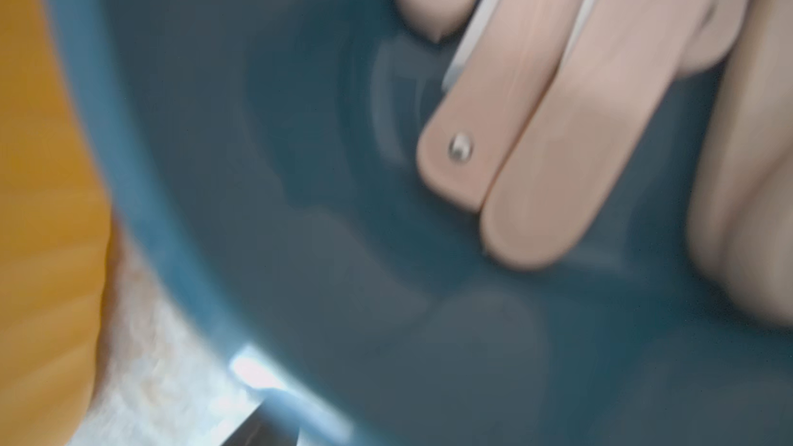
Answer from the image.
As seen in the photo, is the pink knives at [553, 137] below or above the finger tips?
Above.

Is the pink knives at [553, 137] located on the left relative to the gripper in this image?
No.

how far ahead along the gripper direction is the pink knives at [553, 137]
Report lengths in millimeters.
8 millimeters.

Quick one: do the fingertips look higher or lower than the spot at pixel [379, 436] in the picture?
Higher.

